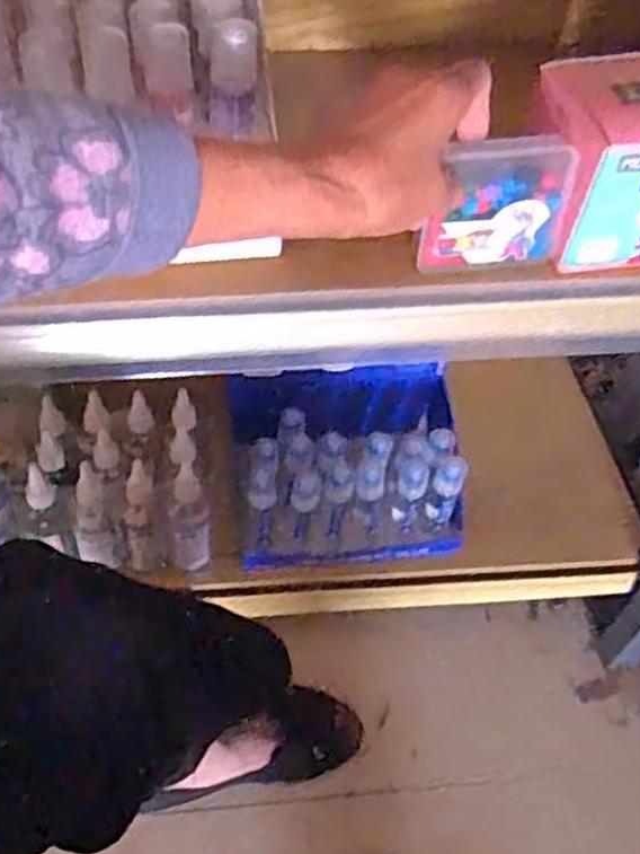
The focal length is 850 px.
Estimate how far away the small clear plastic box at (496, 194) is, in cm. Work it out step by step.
Edge pixels: (421, 230), (561, 229)
Real size ≈ 8.2 cm
Apparent size = √((561 - 421)² + (230 - 229)²) = 140 px
Depth = focal length × real size / apparent size = 850 × 8.2 / 140 = 49.8 cm
